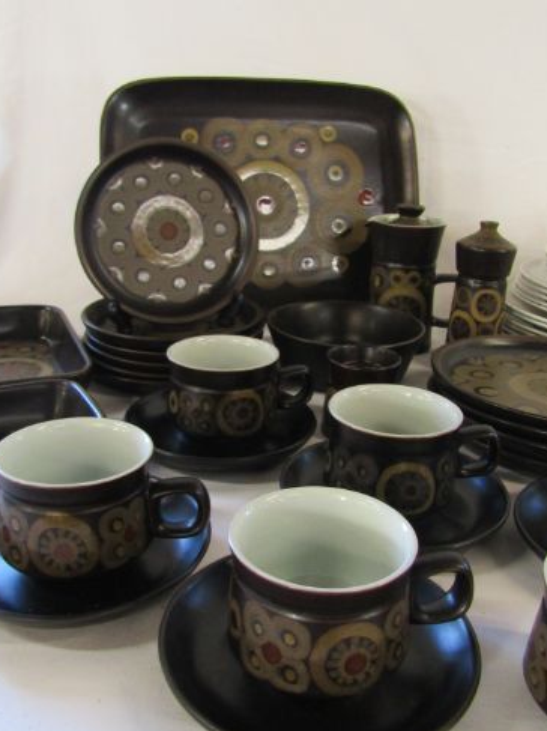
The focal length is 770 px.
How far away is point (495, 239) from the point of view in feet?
3.14

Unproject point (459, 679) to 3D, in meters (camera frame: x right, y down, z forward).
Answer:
(0.11, 0.19, 0.47)

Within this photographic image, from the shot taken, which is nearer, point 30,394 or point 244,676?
point 244,676

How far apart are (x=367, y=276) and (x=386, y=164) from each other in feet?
0.53

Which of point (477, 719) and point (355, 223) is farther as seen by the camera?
point (355, 223)

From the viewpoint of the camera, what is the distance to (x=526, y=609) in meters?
0.57

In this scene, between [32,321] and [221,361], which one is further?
[32,321]

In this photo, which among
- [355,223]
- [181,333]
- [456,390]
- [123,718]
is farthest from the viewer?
[355,223]

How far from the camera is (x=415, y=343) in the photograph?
86 cm

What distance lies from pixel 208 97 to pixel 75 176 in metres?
0.28

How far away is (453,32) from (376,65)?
116 mm

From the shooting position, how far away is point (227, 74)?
3.80ft

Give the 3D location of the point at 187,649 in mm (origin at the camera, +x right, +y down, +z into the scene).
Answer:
(-53, 174, 478)

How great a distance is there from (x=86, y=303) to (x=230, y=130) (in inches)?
15.9

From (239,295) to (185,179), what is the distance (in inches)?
6.3

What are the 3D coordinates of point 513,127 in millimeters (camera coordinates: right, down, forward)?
(354, -351, 1133)

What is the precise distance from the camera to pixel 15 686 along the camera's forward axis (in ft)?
1.57

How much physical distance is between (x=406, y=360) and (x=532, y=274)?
0.30 metres

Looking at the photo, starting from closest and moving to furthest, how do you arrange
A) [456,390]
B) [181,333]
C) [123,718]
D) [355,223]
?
[123,718] < [456,390] < [181,333] < [355,223]

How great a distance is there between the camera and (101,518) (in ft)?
1.70

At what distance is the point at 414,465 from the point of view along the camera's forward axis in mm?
598

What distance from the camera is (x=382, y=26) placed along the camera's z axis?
1112 millimetres

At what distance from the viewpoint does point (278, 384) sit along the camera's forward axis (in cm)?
76
